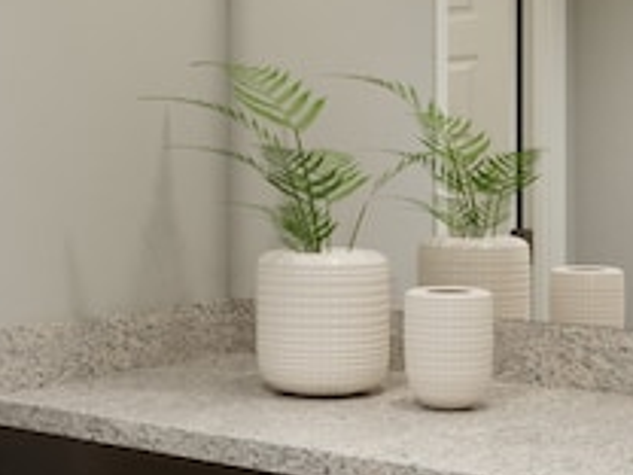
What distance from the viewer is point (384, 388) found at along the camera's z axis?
6.81 feet

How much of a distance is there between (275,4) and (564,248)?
66 centimetres

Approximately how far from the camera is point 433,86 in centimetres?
211

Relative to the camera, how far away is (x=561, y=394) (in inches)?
79.2

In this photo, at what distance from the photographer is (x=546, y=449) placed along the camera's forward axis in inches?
64.7

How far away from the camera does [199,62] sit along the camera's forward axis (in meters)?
2.30

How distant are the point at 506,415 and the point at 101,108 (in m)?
0.78

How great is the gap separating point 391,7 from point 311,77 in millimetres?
189

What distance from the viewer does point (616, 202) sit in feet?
6.45

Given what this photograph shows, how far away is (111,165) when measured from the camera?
2.13 metres

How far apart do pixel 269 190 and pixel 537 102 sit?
52cm

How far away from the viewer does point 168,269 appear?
2.26 metres

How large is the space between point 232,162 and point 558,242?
63 centimetres

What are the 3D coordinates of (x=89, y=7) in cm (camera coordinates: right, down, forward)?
(-35, -36, 208)

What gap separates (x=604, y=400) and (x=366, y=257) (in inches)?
15.6

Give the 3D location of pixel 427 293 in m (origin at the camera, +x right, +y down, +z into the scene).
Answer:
(0.15, 0.08, 1.88)

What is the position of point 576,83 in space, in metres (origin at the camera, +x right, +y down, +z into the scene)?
(0.38, -0.23, 1.99)

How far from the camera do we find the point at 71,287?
2077mm
